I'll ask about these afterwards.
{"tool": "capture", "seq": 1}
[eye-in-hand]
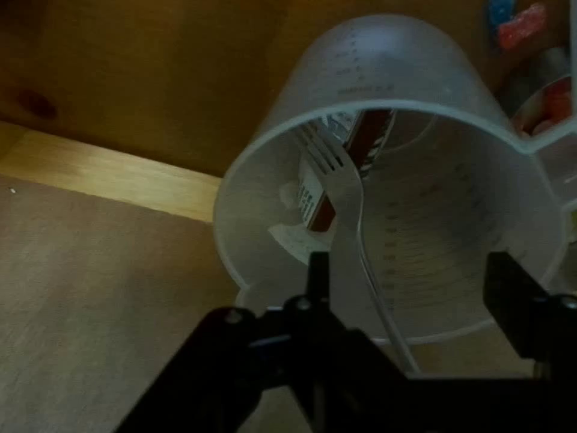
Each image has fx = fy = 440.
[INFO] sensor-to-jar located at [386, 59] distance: 157 millimetres.
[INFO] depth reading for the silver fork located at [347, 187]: 214 millimetres.
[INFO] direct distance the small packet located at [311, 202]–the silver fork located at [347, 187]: 23 millimetres.
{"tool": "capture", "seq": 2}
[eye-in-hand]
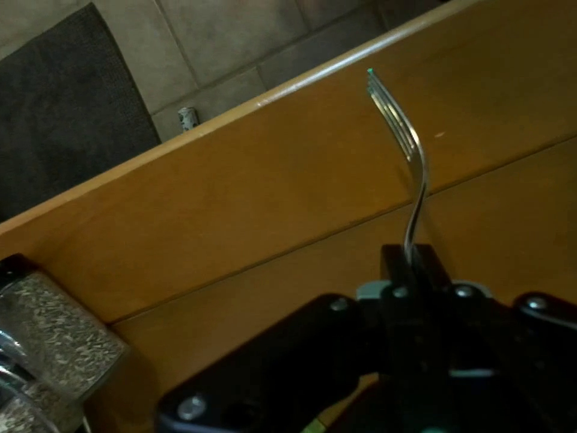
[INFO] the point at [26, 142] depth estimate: 1302 millimetres.
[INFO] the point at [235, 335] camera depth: 289 millimetres.
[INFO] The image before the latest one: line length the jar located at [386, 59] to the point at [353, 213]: 85 millimetres.
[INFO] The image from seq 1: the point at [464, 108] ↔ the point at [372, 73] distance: 34 millimetres.
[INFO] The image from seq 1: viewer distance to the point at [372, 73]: 147 millimetres.
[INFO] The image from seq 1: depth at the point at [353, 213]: 221 millimetres.
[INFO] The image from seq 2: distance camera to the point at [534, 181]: 228 millimetres.
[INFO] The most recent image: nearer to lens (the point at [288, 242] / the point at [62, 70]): The point at [288, 242].
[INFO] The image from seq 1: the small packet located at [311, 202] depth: 229 millimetres.
